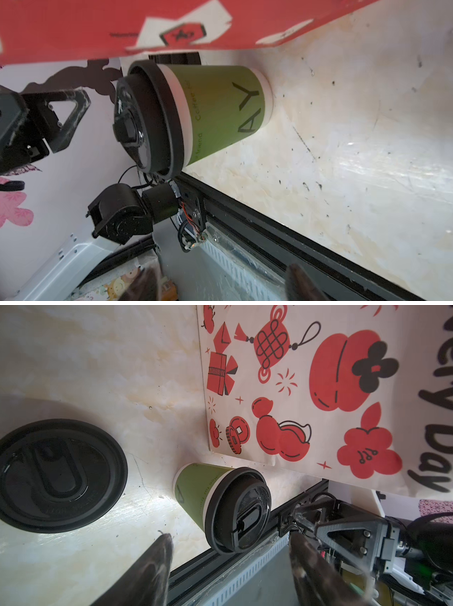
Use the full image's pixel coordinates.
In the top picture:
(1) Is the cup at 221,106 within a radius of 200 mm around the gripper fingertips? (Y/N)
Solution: Y
